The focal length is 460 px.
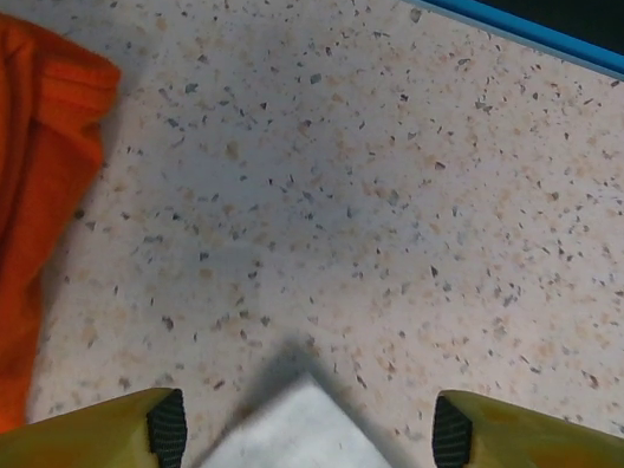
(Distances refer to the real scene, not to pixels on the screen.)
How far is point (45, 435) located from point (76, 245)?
6.2 cm

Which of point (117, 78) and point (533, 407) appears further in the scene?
point (533, 407)

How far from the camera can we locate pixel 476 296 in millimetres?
142

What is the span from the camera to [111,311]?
119 millimetres

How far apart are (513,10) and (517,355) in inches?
4.67

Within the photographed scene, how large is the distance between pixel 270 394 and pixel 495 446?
0.07 metres

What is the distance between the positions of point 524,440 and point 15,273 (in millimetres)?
106

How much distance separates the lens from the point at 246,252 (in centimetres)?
12.9

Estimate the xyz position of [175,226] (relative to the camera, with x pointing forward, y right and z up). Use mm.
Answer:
(125, -37, 2)

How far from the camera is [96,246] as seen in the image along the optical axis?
0.12 metres

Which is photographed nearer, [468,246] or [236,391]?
[236,391]

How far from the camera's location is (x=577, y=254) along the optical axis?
0.15 metres

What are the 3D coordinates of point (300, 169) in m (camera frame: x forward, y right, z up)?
(0.135, -0.003, 0.019)

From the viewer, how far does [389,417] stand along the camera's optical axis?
0.432ft

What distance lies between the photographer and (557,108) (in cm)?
15.7

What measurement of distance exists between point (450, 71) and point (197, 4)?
0.266 feet

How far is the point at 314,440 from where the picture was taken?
0.13m

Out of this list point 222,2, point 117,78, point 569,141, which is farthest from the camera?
point 569,141

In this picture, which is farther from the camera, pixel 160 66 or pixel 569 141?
pixel 569 141

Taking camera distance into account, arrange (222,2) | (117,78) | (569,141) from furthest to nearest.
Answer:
(569,141) → (222,2) → (117,78)

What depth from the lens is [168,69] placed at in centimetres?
13.0

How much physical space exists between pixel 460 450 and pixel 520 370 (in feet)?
0.25

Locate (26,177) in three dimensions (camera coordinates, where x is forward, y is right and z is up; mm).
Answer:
(103, -65, 13)
